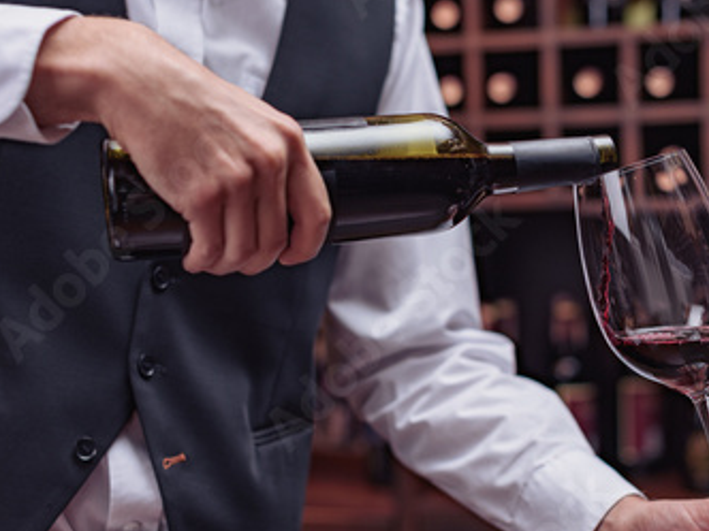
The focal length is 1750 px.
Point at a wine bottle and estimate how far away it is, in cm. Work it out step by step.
Location: (372, 180)
Edge pixels: (107, 210), (611, 150)
Apparent span = √((611 − 107)² + (210 − 150)²) = 508 px
Real span ≈ 28.7 cm
Depth = focal length × real span / apparent span = 1750 × 28.7 / 508 = 98.9 cm
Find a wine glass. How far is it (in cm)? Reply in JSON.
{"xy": [673, 312], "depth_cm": 100.5}
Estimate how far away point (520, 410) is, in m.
1.216
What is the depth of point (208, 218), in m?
0.844
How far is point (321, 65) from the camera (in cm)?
123.3
